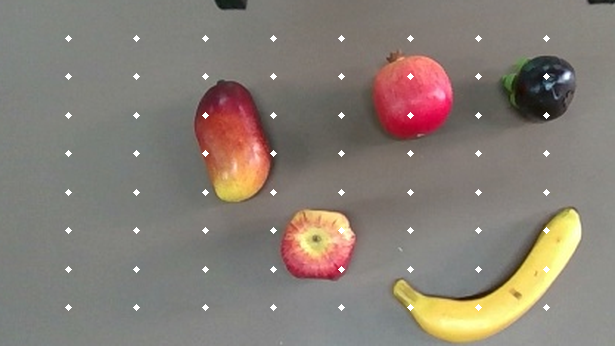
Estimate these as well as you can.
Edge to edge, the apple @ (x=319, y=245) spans 6.2 cm.
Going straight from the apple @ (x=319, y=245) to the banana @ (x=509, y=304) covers 17.7 cm.
